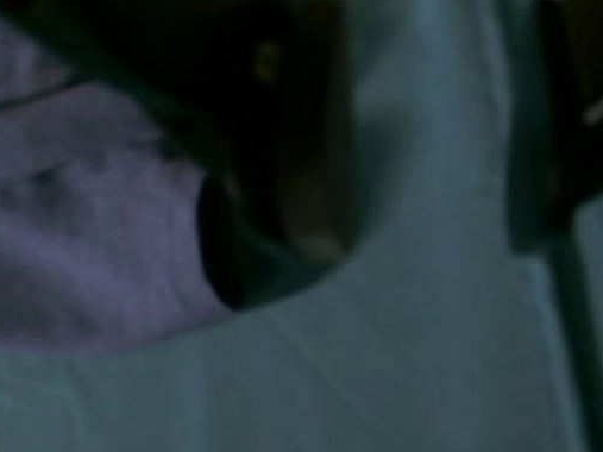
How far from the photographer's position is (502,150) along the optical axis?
21.6 centimetres

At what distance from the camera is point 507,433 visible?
8.11 inches

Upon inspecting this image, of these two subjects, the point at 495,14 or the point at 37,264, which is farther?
the point at 37,264

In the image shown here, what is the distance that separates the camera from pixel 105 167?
0.309 meters

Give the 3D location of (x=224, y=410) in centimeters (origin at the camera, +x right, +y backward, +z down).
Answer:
(-2.9, -27.2, 7.3)

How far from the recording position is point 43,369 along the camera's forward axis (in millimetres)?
332

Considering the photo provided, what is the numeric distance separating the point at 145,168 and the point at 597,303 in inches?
7.78

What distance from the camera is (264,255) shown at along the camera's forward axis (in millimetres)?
273

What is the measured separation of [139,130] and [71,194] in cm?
5.9

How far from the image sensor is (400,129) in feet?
0.791

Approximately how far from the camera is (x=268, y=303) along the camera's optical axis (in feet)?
0.877

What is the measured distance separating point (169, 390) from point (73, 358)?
5.9cm

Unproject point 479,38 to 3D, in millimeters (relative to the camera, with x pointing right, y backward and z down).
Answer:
(67, -224, -72)

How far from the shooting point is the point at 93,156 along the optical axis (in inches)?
12.22

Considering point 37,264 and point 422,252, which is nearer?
point 422,252

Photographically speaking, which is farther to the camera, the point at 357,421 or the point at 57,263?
the point at 57,263

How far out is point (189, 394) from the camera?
0.283 metres

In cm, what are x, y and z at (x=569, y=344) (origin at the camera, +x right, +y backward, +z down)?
(8.6, -19.5, 4.0)

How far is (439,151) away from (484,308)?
6.2cm

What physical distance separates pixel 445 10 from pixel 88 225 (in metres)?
0.196

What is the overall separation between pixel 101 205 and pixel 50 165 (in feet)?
0.102
